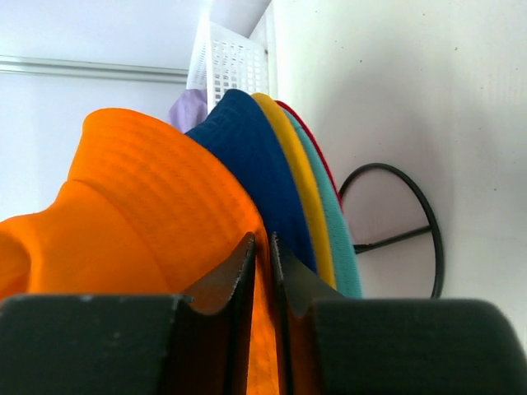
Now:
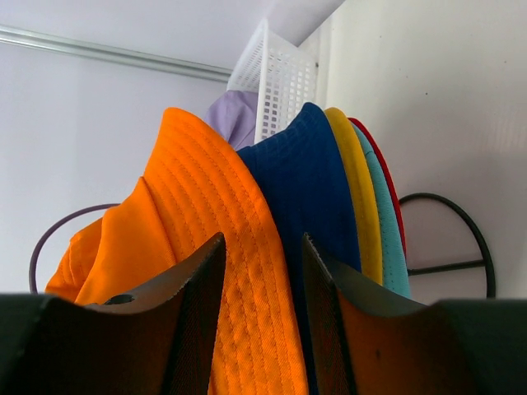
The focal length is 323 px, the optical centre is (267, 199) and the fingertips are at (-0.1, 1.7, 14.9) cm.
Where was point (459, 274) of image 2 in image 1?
[410, 243]
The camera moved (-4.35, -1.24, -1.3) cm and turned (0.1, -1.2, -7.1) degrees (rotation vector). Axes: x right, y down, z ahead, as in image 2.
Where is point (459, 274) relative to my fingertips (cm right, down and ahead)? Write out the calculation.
In image 1: (410, 243)
Lens distortion: small
Without the rotation = (410, 243) rotated by (-0.1, 1.2, 7.1) degrees = (412, 262)
Shift in x = 412 - 459 = -47 px
Pixels from centre = 412 - 267 = 145 px
Depth = (focal length * move right - pixels from centre * move ahead) / shift = (323 * (-4.35) - 145 * (-1.3)) / (-47) = (-1405.05 - (-188.5)) / (-47) = -1216.55 / (-47) = 25.9 cm
Right of the camera ≈ 15.5 cm
Down from the camera ≈ 6.1 cm
Offset = (right, down, depth) - fingertips = (15.5, 6.1, 25.9) - (-0.1, 1.7, 14.9) = (15.6, 4.4, 11.0) cm
Would closing now pinch that exact spot? no
